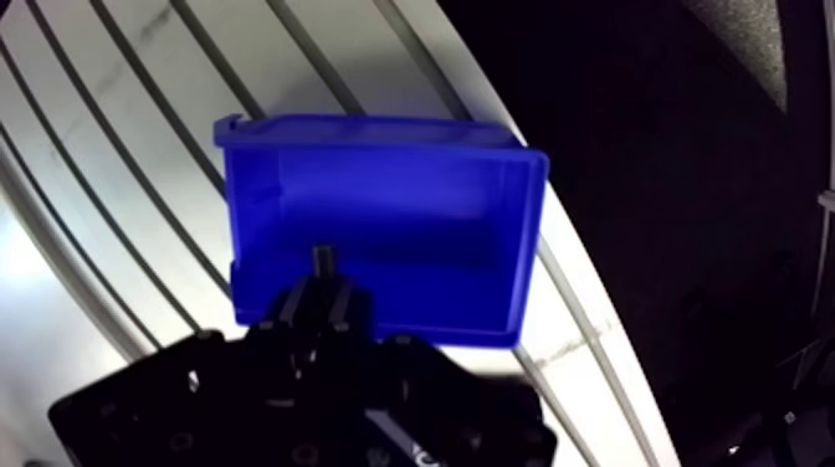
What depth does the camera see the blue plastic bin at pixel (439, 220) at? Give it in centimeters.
28.9 centimeters

